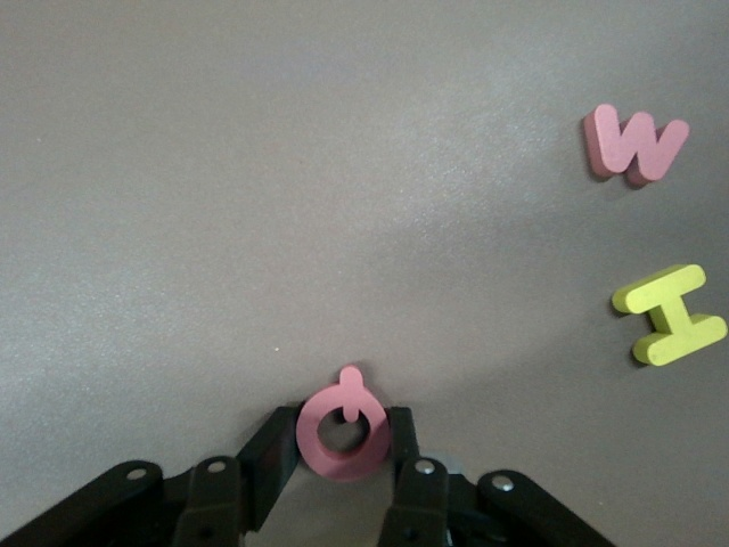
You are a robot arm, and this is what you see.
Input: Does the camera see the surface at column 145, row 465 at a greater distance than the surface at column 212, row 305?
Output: No
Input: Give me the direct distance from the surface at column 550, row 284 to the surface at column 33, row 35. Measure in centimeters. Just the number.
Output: 20.7
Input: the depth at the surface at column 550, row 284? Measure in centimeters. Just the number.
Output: 16.4
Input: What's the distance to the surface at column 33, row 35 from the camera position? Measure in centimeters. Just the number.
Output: 15.6
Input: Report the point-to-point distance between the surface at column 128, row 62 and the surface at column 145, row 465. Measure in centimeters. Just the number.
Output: 13.7
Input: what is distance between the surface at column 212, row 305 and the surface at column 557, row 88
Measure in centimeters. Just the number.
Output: 15.2
